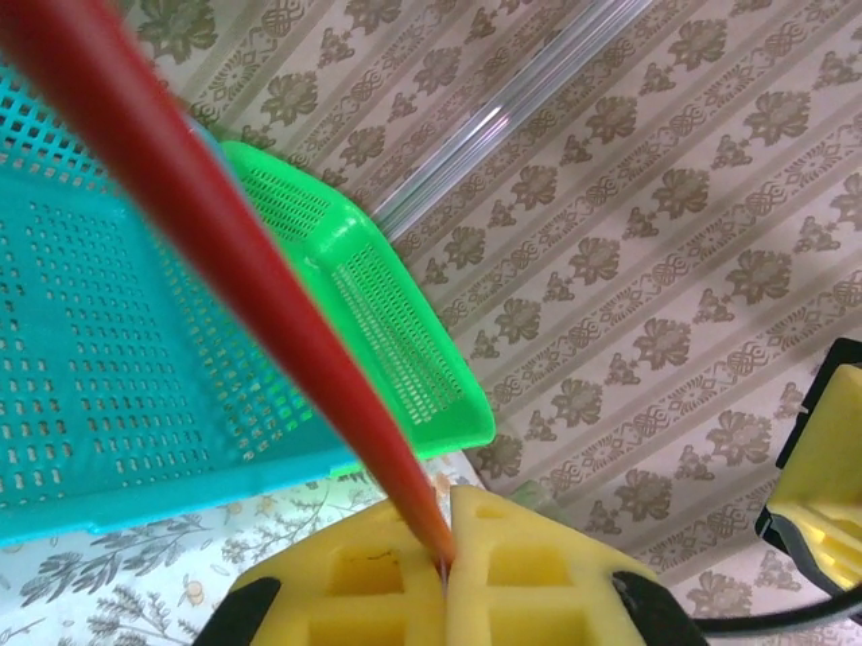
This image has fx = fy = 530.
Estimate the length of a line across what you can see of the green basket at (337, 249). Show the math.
Actual size ≈ 37.4 cm
Edges: (276, 159), (469, 447)
Size in pixels = sqrt((469 - 276)^2 + (447 - 159)^2) = 347 px
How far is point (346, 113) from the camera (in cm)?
63.3
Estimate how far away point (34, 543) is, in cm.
26.6
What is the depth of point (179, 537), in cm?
32.7
